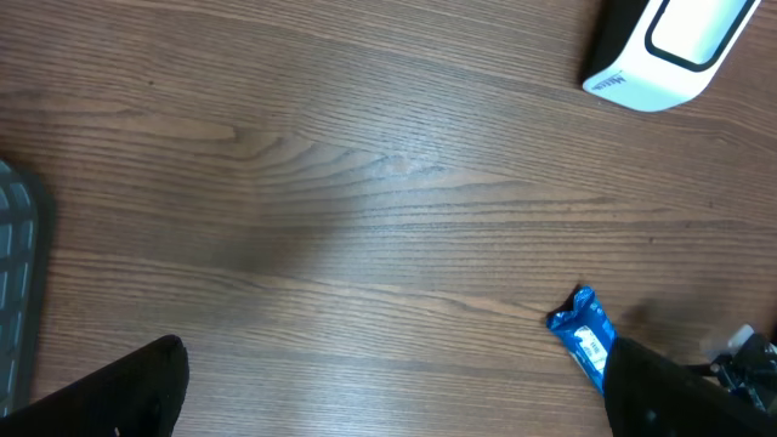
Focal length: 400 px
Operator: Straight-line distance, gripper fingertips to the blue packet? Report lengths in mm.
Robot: about 367 mm
